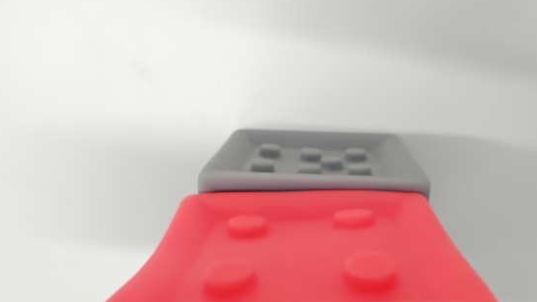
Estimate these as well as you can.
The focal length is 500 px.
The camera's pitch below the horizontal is 77 deg.
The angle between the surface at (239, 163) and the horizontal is 90 deg.
